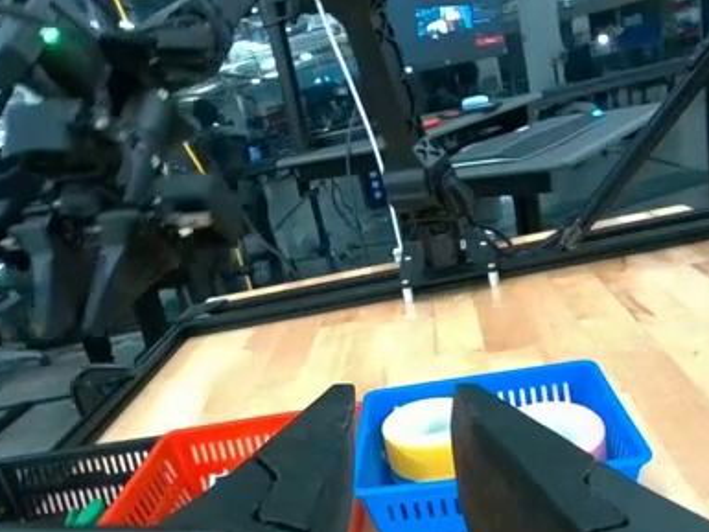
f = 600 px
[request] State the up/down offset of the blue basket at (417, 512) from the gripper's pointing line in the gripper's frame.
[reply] Down by 15.4 centimetres
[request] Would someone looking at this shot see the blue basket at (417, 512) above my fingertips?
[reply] No
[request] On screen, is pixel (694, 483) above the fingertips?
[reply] No
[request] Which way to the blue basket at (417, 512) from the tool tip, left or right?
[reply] Right
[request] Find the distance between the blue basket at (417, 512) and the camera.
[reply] ~31.4 centimetres
